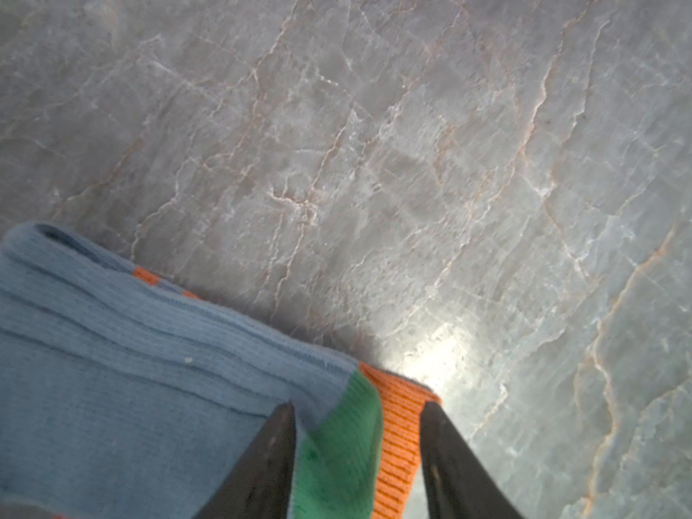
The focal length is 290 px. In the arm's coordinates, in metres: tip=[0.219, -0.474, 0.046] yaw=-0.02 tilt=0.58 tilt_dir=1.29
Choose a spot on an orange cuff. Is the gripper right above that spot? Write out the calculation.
Orange cuff: at (400, 431)
Spot straight below the gripper: (347, 409)
Gap right in the image ≈ 0.020 m
Gap up in the image ≈ -0.011 m
Image right, in the arm's axes = (cos(yaw), sin(yaw)) = (cos(-0.02), sin(-0.02)) = (1.000, -0.020)
Image up, in the arm's axes = (-sin(yaw), cos(yaw)) = (0.020, 1.000)
Move = gap right × image right + gap up × image up = 0.020 × (1.000, -0.020) + (-0.011) × (0.020, 1.000) = (0.020, -0.011) m
Goal = tip + move = (0.219, -0.474) + (0.020, -0.011) = (0.239, -0.485) m
Length of the move = √(0.020² + (-0.011)²) = 0.023 m
Lined up (within 0.02 m)? 0.023 ≥ 0.02, so no
